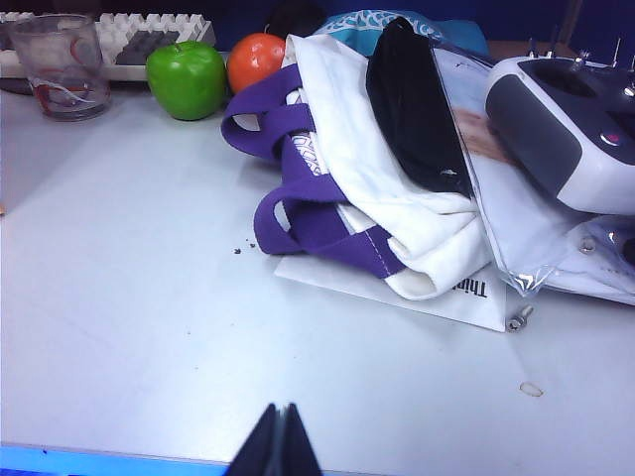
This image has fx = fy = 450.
how wide would u say the green apple is
(1) 76mm (2) 39mm (3) 147mm (4) 287mm
(1)
